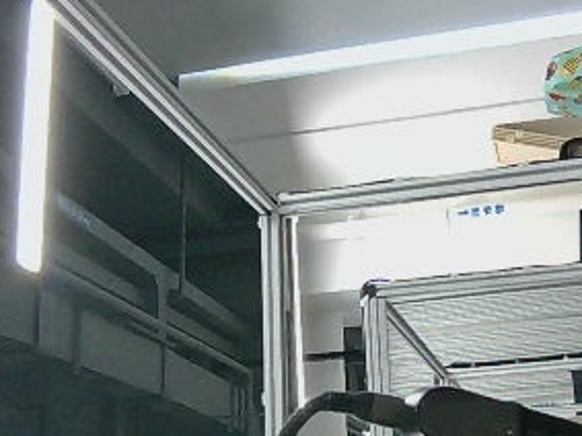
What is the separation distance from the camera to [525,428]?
320 mm

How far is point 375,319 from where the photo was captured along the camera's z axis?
241.6 centimetres

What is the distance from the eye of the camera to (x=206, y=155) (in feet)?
4.56

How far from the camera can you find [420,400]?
0.32 metres
